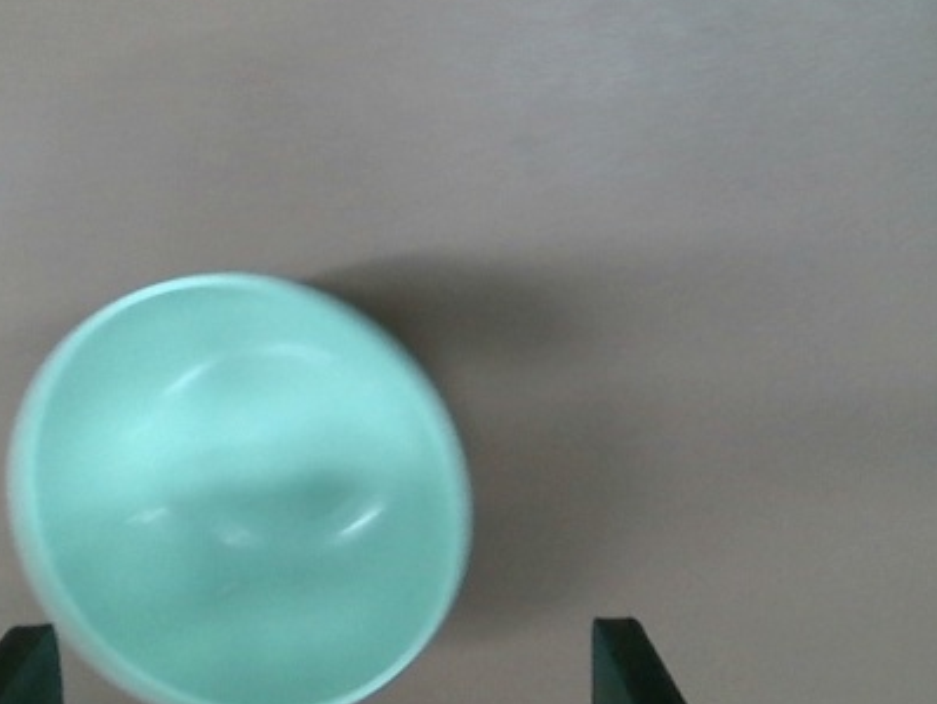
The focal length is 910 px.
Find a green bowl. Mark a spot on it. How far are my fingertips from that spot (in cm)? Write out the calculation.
Where the fingertips would meet: at (327, 639), depth ~ 16.4 cm
Green bowl: at (243, 486), depth ~ 30.7 cm
Forward = object depth - fingertip depth = 30.7 - 16.4 = 14.3 cm
Right of the fingertips ~ -3.8 cm
Down from the fingertips ~ 0.0 cm
Total distance = sqrt(forward**2 + right**2 + down**2) = sqrt(14.3**2 + (-3.8)**2 + 0.0**2) = 14.8 cm
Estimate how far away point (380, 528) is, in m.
0.29
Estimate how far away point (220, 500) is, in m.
0.31
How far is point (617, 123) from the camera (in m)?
0.27
